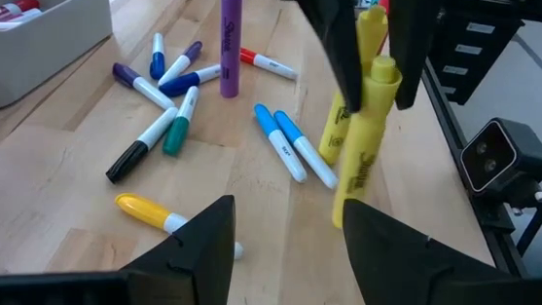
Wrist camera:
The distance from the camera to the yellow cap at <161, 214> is 19.3 centimetres.
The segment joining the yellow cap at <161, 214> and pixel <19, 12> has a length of 32.5 centimetres.
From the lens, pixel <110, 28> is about 35.4 centimetres away.
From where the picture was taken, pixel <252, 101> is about 30.0 centimetres away.
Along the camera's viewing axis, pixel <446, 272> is 6.1 centimetres out.
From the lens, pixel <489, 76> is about 201.8 centimetres away.
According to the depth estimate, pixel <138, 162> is 22.9 centimetres from the camera.
